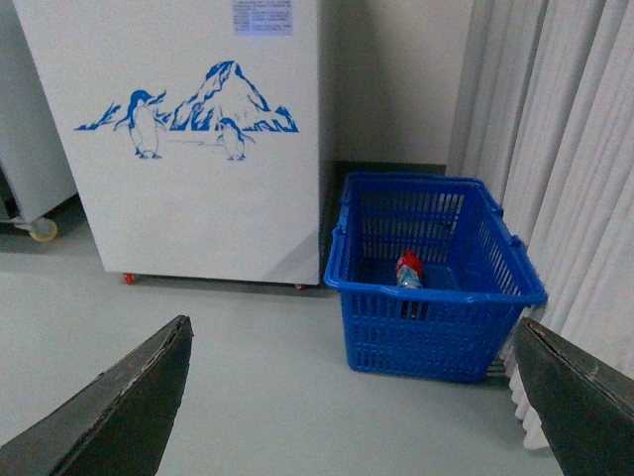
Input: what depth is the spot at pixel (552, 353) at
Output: 3.4 inches.
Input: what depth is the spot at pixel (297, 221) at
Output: 33.3 inches.
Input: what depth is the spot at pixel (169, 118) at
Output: 29.3 inches.
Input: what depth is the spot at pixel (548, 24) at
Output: 23.3 inches.
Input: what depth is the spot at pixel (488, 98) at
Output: 35.0 inches.
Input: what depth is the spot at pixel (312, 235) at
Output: 33.9 inches.
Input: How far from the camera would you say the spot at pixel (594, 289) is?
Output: 19.2 inches.
